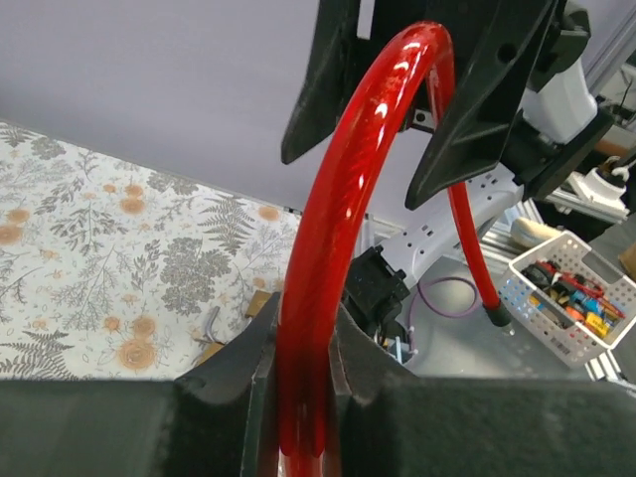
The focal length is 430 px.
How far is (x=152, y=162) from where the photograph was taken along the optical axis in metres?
0.859

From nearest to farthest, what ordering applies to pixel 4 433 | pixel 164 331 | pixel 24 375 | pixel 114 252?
pixel 4 433 → pixel 24 375 → pixel 164 331 → pixel 114 252

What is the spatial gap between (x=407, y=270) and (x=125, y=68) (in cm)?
60.0

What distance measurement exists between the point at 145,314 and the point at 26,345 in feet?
0.450

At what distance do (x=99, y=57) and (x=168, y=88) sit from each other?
12.4 centimetres

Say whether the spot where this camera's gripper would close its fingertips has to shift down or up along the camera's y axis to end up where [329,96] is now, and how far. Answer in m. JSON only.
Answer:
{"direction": "up", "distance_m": 0.099}

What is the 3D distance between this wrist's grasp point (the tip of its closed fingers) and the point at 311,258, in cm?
5.8

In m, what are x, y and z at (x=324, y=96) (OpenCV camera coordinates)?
(0.003, -0.078, 0.235)

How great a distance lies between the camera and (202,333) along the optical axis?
1.883 ft

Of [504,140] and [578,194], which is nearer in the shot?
[504,140]

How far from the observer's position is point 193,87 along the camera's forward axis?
760 millimetres

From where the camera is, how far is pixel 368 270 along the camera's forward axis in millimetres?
562

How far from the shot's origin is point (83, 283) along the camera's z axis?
0.568m

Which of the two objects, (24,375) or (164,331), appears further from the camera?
(164,331)

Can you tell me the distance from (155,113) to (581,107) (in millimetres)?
681

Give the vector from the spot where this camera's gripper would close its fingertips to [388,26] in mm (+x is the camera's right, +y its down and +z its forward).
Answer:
(46, -145, 103)

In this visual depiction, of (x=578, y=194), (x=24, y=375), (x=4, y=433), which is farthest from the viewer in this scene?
(x=578, y=194)

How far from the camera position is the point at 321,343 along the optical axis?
9.7cm

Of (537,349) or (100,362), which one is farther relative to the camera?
(537,349)

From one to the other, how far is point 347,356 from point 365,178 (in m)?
0.038

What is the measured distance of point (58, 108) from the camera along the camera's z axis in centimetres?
79.6

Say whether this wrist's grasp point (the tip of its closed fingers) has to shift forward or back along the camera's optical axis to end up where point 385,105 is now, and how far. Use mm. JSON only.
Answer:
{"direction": "back", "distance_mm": 53}

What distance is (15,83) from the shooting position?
0.769 metres

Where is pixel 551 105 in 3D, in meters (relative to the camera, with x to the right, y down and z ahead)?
(0.241, -0.137, 0.445)

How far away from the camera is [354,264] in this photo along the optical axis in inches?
22.55

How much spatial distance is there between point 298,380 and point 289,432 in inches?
0.55

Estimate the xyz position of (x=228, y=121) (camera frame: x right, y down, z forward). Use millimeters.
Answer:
(-169, -218, 798)
